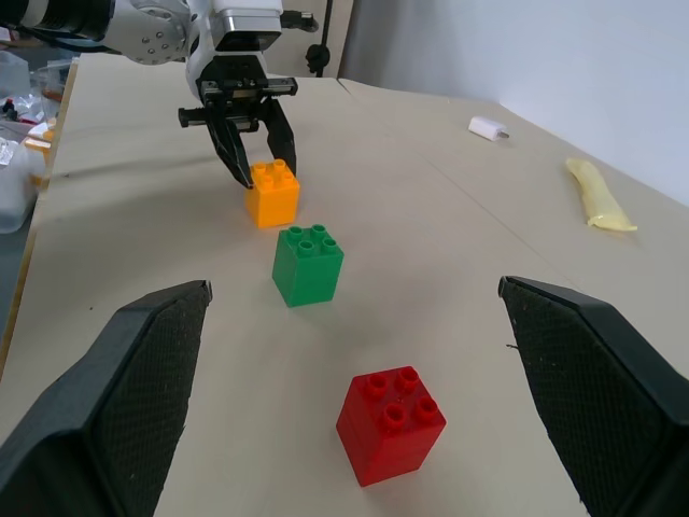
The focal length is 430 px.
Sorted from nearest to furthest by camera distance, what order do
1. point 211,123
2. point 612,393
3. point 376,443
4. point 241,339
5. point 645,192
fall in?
point 612,393 < point 376,443 < point 241,339 < point 211,123 < point 645,192

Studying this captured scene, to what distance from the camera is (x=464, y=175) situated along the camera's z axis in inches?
20.72

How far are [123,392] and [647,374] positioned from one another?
0.251ft

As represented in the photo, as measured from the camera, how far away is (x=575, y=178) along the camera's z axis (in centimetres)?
60.6

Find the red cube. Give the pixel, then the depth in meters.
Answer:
(389,423), 0.168 meters

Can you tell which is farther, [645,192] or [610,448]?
[645,192]

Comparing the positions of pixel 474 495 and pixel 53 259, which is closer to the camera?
pixel 474 495

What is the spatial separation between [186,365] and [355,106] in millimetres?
635

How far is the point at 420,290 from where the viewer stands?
310mm

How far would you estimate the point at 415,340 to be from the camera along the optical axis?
10.47 inches

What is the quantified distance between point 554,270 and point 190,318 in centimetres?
36.2

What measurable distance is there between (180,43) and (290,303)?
0.764 ft

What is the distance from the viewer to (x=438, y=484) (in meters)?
0.192

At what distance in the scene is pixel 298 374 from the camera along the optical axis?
22.6cm

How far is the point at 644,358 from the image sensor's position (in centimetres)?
6.4

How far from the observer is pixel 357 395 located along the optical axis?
0.184 metres

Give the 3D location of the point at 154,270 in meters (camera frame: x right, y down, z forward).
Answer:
(-0.117, 0.010, 0.271)

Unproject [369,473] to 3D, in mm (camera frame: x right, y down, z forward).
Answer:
(14, 93, 179)
